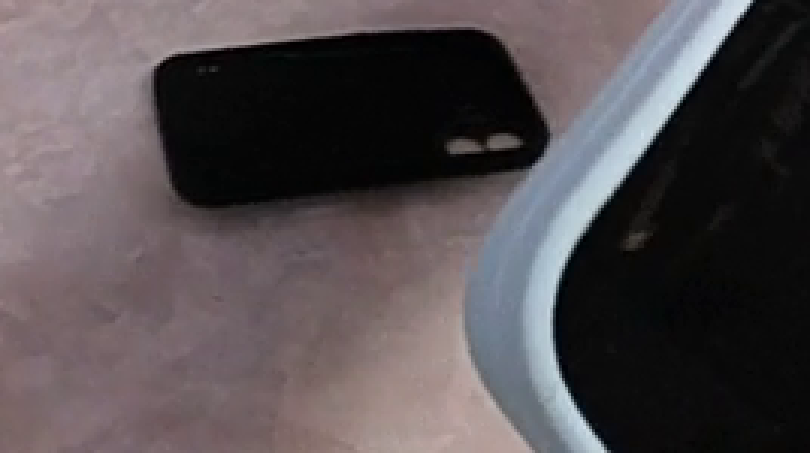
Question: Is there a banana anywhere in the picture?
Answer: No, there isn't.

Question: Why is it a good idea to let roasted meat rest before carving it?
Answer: Resting helps the meat keep more of its juices when it is cut.

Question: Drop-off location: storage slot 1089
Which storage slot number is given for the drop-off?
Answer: Slot 1089

Question: camera to the black phone at (x=349, y=110) distance pls
Measure in metres. Digits only.
Answer: 0.426

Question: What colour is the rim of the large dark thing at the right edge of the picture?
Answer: Pale blue

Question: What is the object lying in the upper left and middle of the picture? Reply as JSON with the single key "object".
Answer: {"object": "black phone or phone case"}

Question: How long is the black phone at (x=349, y=110) in actual size? Measure in metres. Digits only.
Answer: 0.152

